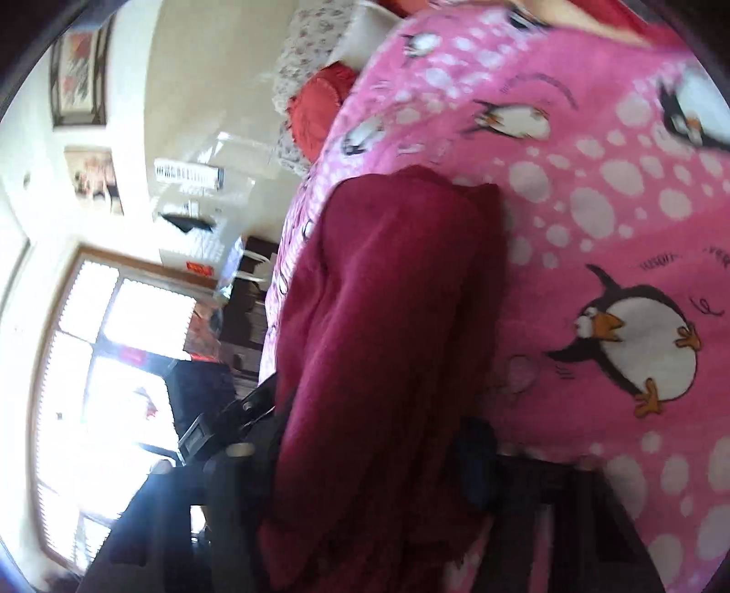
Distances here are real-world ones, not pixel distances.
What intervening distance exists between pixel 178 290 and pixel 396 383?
2.88 meters

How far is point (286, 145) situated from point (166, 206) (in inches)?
50.91

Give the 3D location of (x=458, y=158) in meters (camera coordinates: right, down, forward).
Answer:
(0.050, -0.089, 0.128)

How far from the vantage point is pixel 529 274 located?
96 mm

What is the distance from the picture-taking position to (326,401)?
7.6cm

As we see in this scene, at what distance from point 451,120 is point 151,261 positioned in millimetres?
2924

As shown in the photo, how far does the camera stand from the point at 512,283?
0.332ft

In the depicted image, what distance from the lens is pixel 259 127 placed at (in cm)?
108.9

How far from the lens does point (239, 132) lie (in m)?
1.11

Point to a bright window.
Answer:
(105,365)

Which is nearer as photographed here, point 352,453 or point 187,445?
point 352,453

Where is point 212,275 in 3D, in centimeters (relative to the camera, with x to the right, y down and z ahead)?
(-149.2, -46.1, 240.9)

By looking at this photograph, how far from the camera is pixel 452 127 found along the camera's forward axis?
136mm

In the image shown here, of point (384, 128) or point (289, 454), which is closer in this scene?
point (289, 454)

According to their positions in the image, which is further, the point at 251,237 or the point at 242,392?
the point at 242,392

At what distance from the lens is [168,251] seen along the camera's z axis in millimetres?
2006

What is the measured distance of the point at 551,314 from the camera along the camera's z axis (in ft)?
0.28

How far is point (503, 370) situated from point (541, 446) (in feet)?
0.11
